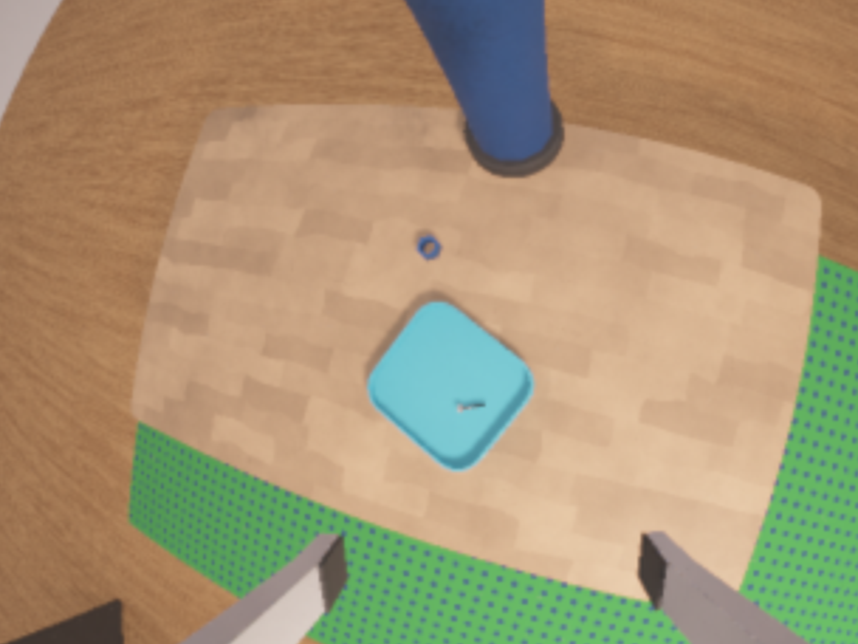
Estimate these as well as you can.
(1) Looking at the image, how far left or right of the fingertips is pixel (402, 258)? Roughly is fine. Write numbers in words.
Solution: left: three inches
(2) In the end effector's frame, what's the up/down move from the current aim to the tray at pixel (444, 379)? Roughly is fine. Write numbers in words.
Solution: up: one inch
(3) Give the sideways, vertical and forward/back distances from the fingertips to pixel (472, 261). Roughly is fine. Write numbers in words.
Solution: left: one inch, up: five inches, forward: eleven inches
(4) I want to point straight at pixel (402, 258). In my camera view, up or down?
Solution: up
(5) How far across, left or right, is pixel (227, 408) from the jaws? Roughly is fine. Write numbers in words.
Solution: left: eleven inches
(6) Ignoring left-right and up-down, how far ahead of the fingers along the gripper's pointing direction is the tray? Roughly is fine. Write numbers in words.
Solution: eleven inches
